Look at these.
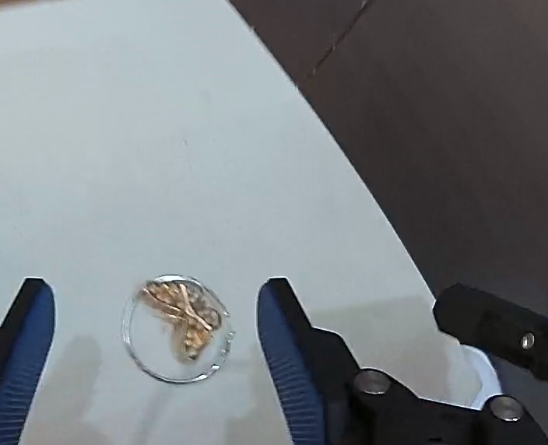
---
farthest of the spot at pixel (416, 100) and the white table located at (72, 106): the spot at pixel (416, 100)
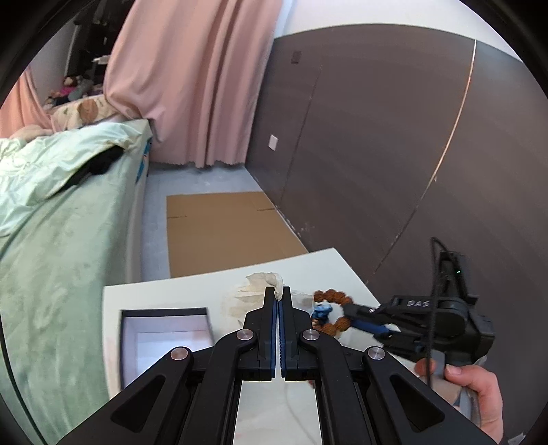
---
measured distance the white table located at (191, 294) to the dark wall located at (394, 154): 71.6cm
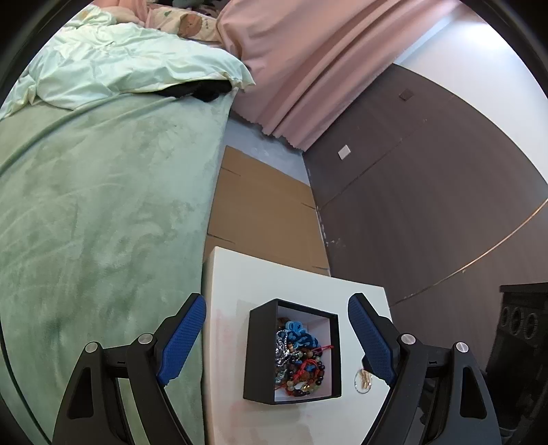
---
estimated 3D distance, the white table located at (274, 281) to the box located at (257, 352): 12.2cm
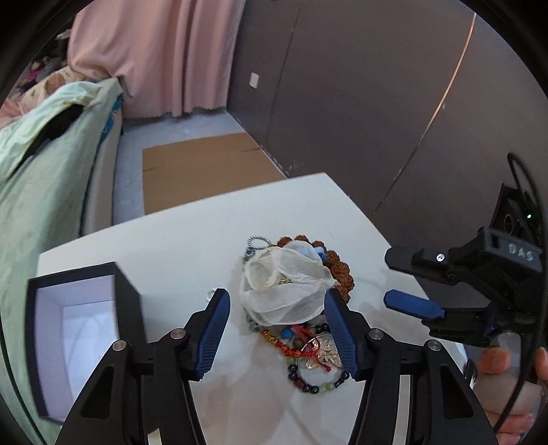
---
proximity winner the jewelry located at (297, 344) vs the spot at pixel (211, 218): the jewelry located at (297, 344)
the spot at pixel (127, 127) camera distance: 110.3cm
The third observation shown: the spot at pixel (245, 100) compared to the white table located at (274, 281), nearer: the white table located at (274, 281)
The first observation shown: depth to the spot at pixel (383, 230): 30.9cm
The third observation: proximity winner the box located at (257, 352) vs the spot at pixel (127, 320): the spot at pixel (127, 320)
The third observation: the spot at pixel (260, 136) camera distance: 150.4cm
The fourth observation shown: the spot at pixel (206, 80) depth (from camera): 109.9cm
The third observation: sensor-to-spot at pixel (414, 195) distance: 80.2cm
